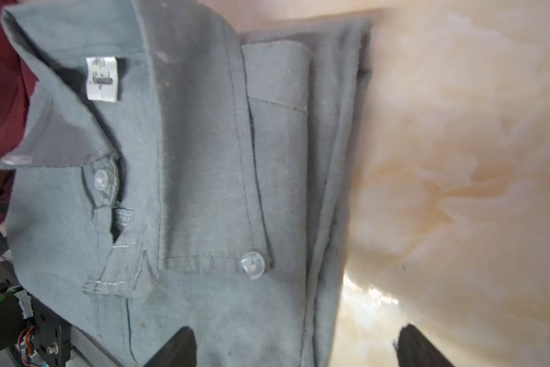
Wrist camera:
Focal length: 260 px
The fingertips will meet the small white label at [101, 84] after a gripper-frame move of 11 centimetres left, 7 centimetres up and 10 centimetres forward.
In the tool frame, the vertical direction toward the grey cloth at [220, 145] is up.
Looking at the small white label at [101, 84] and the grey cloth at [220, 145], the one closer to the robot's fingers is the grey cloth.
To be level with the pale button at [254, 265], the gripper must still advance 3 centimetres.
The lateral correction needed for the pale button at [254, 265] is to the left.
